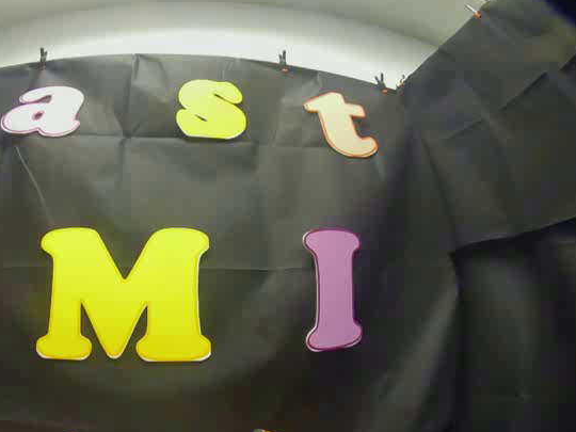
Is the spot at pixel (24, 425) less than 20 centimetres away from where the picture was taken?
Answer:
No.
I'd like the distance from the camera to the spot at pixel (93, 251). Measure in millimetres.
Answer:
About 605 millimetres.
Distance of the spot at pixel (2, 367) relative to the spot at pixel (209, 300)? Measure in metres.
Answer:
Best guess: 0.468 metres.
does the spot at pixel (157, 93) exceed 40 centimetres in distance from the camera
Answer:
Yes.
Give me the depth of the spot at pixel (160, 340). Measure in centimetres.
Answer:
Around 58.0 centimetres.
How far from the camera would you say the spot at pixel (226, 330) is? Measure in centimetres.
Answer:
64.5 centimetres from the camera.
